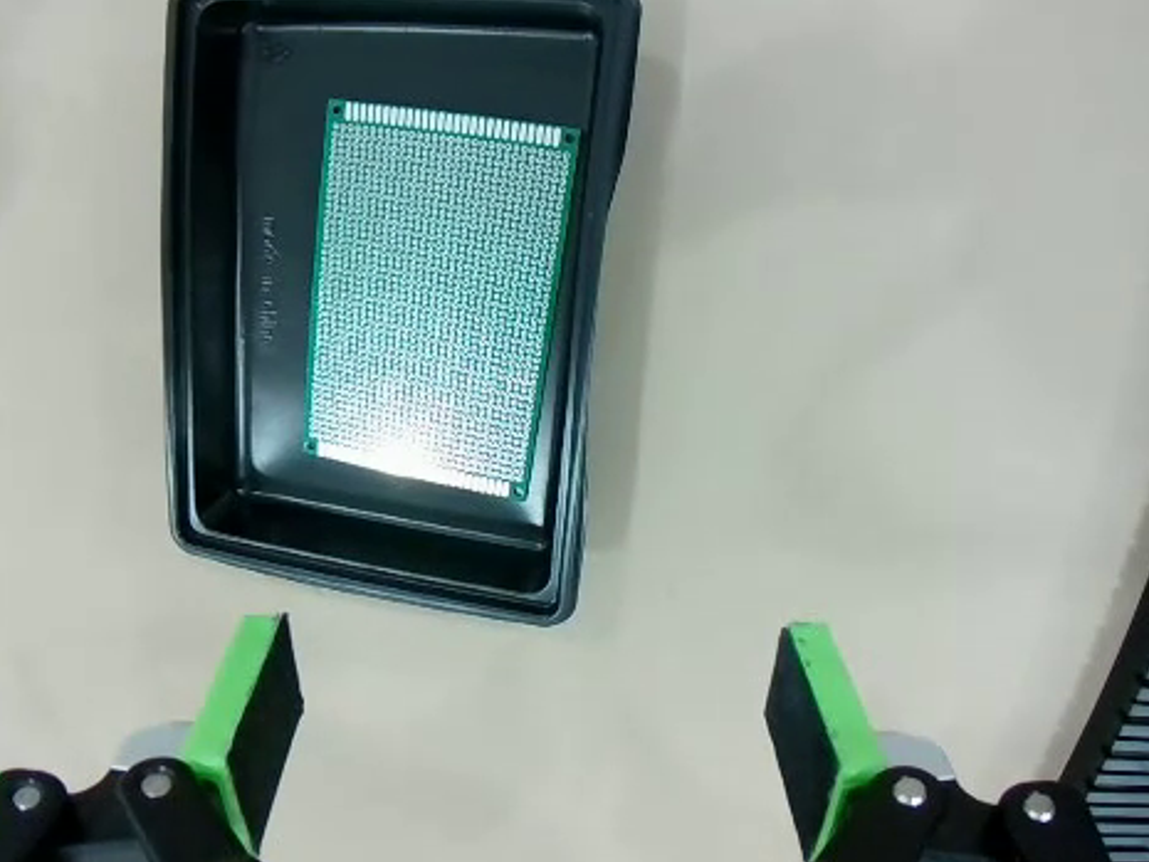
Please work out how wide the green board @ (441, 203) is. Answer in m.
Answer:
0.079m
From where this photo was taken, how far away is the green board @ (441, 203) (m)?
Answer:
0.265m
Can u tell how long the green board @ (441, 203) is
Answer in m.
Answer:
0.119m
